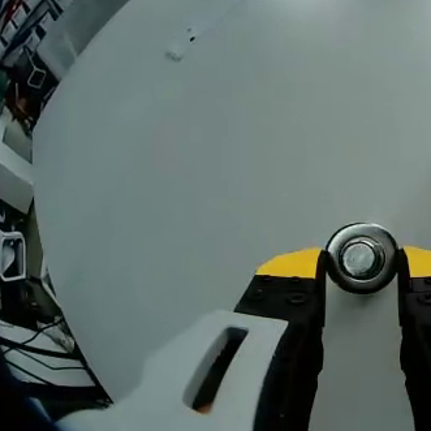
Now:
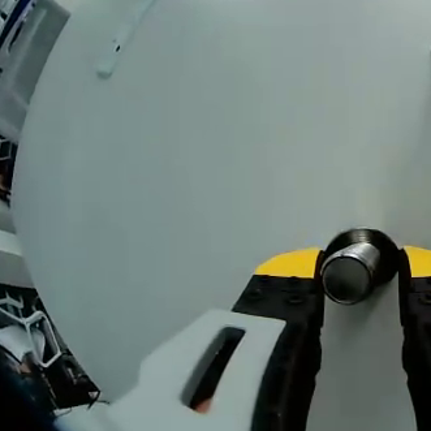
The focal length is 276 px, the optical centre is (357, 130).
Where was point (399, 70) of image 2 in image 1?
[426, 130]
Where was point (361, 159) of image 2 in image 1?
[380, 190]
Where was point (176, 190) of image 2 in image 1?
[223, 174]
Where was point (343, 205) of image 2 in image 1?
[357, 220]
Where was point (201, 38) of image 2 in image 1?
[272, 57]
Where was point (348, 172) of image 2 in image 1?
[368, 197]
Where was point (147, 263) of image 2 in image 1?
[175, 225]
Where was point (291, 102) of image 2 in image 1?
[337, 133]
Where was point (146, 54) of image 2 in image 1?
[219, 53]
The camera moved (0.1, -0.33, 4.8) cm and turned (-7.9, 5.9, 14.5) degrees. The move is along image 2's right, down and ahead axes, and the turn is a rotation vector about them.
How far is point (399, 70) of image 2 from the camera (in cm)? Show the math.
Same point in image 1: (426, 130)
Lens distortion: small
With the camera's turn undone = (426, 130) rotated by (7.9, -5.9, -14.5) degrees = (390, 79)
Disparity in x = 390 - 399 = -9 px, too small to triangulate
Depth by eye ≈ 17.7 cm
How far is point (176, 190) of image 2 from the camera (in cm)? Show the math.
Same point in image 1: (223, 174)
Lens distortion: too large to triangulate
Depth by eye ≈ 17.0 cm
